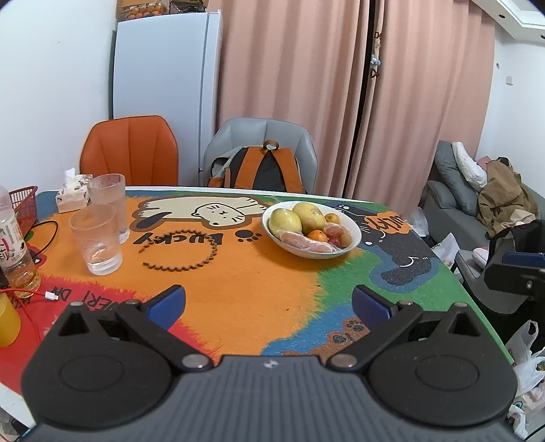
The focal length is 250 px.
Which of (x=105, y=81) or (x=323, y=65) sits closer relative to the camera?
(x=105, y=81)

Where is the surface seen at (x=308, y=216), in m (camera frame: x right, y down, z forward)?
(0.078, -0.020, 0.501)

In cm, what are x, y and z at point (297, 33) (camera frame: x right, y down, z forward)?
(18.0, -126.7, 129.7)

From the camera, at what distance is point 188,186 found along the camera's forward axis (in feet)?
4.18

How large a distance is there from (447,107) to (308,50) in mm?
1306

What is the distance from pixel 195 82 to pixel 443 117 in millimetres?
1973

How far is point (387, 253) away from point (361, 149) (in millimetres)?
1420

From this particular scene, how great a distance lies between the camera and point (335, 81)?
1.51m

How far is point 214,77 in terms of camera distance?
1054 millimetres

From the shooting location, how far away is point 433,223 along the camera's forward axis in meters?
1.86

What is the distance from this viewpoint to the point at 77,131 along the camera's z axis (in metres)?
0.79

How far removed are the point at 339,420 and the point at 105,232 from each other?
1.299 feet

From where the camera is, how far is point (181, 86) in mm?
1033

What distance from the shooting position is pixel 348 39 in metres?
1.31

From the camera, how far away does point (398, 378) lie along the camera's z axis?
0.05 m

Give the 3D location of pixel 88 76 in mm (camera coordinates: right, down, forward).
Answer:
(-807, -669, 761)

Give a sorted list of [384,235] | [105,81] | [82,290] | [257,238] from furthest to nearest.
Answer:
1. [105,81]
2. [384,235]
3. [257,238]
4. [82,290]

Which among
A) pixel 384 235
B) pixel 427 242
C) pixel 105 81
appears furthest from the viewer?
pixel 427 242

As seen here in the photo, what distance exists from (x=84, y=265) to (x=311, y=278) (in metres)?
0.41

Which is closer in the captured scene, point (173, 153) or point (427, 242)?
point (173, 153)

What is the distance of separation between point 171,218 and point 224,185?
39.4 centimetres

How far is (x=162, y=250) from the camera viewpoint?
44.1 cm

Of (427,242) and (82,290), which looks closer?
(82,290)
